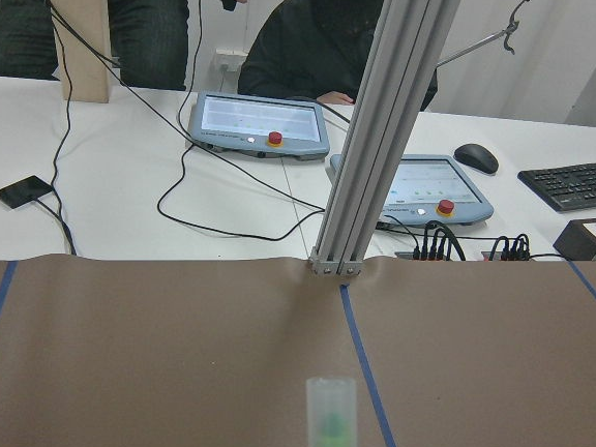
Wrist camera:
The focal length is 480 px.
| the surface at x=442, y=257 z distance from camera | 81.9 cm |
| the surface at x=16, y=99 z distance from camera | 102.8 cm |
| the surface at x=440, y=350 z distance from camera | 58.2 cm |
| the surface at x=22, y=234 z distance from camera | 74.4 cm |
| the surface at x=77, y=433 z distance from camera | 43.4 cm |
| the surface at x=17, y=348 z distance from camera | 48.6 cm |
